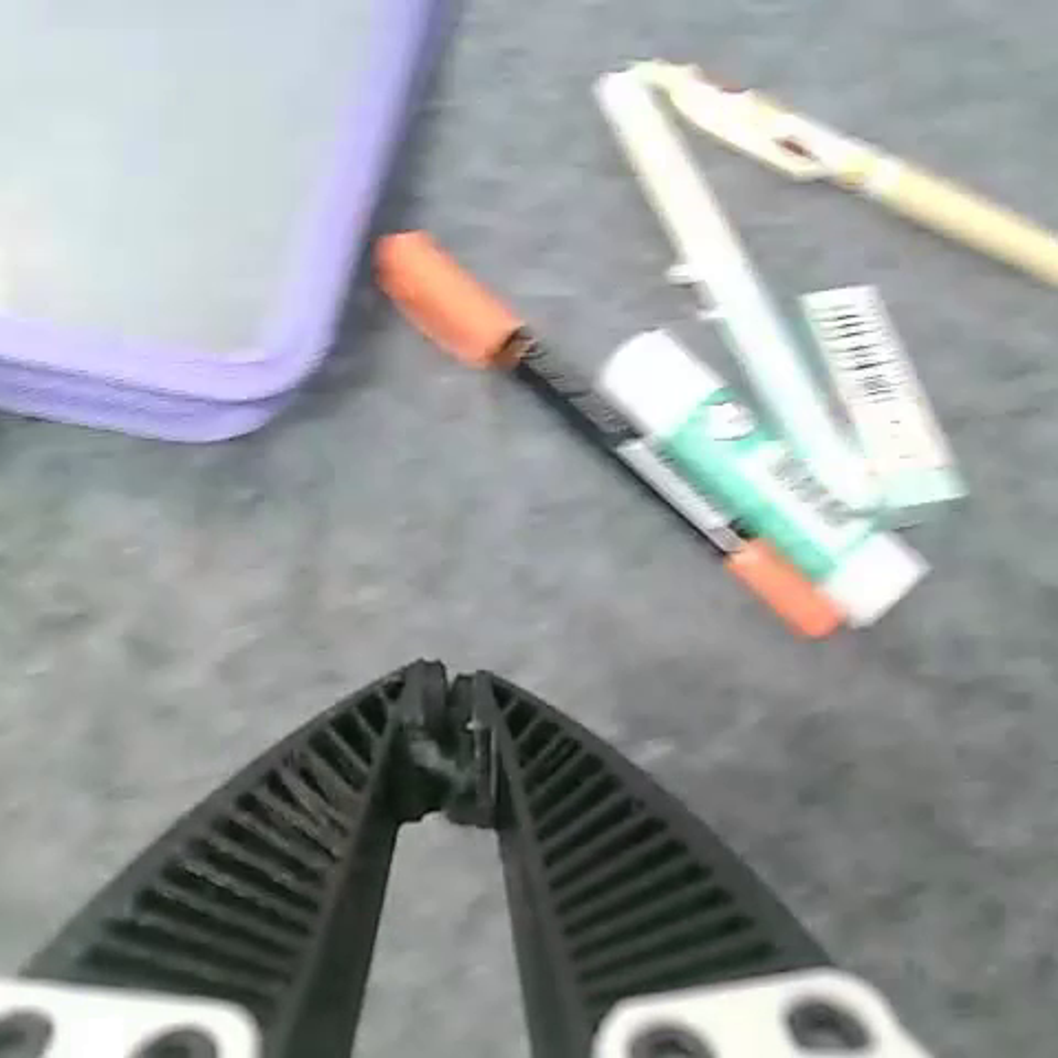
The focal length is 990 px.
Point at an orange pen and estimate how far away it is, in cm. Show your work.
Position in the image: (450, 300)
Endpoints: (379, 242), (817, 635)
Apparent size = sqrt((817 - 379)^2 + (635 - 242)^2) = 588 px
Real size: about 14.1 cm
Distance = focal length * real size / apparent size = 990 * 14.1 / 588 = 23.7 cm
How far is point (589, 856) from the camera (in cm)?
9.5
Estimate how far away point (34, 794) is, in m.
0.200
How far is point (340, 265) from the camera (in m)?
0.234
